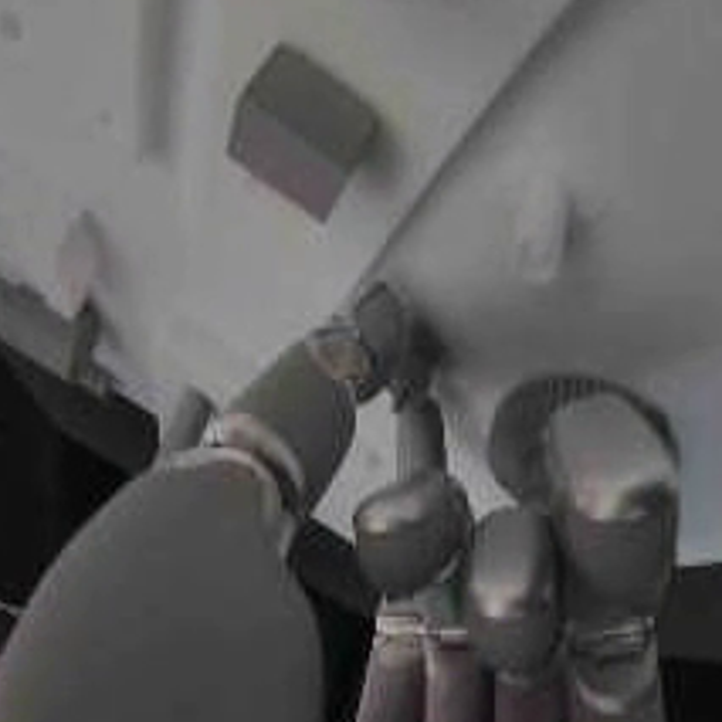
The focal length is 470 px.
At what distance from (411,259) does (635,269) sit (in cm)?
5.4

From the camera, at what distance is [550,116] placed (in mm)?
79

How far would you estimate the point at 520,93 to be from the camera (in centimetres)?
7.9

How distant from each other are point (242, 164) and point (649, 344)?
0.097m

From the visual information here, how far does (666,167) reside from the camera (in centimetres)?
7.5

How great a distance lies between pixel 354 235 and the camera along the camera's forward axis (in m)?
0.113

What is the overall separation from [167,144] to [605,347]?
12.5 cm

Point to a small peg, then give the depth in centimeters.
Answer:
[537,218], 8.4 centimeters

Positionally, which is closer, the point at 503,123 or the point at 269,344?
the point at 503,123

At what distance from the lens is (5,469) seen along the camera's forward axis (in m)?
1.005

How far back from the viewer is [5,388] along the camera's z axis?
3.542 ft

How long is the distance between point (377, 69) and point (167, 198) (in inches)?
3.42

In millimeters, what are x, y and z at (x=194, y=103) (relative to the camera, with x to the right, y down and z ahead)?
(-41, -55, 109)

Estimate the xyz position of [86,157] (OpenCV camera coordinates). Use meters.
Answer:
(-0.088, -0.059, 0.133)

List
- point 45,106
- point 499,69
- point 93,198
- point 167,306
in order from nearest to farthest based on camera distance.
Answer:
point 499,69, point 45,106, point 93,198, point 167,306

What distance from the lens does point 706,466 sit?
0.384ft

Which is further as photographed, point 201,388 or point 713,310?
point 201,388

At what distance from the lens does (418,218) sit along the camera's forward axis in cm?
10.9
